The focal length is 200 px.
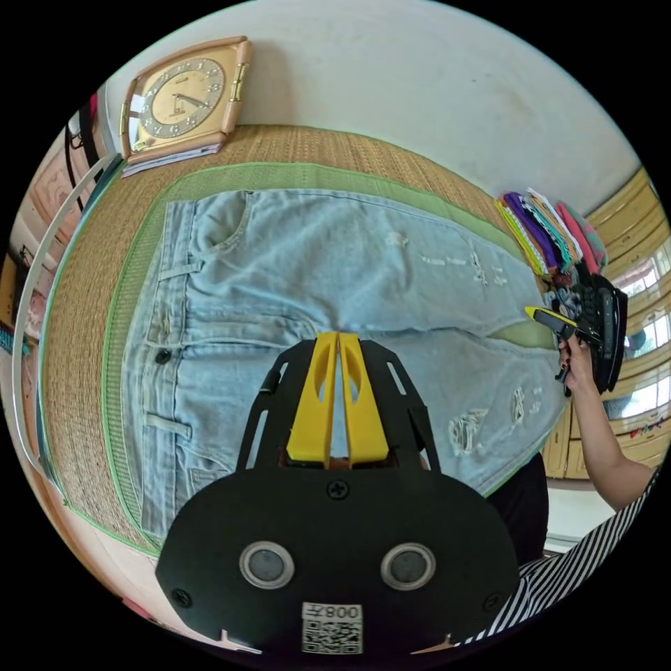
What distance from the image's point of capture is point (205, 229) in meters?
0.253

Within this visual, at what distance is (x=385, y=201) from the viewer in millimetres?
399

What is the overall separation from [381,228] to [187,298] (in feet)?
1.257

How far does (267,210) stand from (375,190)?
295mm

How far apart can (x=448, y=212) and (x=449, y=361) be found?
0.492m

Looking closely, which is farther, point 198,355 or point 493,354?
point 493,354

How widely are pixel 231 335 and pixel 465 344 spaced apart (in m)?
0.424

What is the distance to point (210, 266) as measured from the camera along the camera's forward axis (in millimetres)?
248

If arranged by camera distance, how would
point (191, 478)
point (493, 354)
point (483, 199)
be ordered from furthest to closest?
1. point (483, 199)
2. point (493, 354)
3. point (191, 478)

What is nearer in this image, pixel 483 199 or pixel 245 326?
pixel 245 326

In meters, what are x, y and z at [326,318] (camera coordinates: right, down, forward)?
(-0.019, -0.035, 0.286)

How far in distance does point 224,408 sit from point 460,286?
1.685 ft

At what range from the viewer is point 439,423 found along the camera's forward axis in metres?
0.304

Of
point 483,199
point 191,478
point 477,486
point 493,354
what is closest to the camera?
point 191,478

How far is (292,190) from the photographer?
0.329 meters

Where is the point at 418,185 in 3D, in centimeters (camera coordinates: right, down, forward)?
(25.8, -51.4, 49.6)

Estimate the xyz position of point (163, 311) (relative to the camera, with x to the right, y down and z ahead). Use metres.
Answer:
(-0.266, -0.047, 0.224)

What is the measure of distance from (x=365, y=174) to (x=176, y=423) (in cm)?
67.9

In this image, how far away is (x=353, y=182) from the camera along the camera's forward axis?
0.406 metres

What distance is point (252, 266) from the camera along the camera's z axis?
10.74 inches

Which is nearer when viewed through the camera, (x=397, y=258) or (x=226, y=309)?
(x=226, y=309)

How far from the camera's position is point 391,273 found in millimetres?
347

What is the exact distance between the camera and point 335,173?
39.9 centimetres
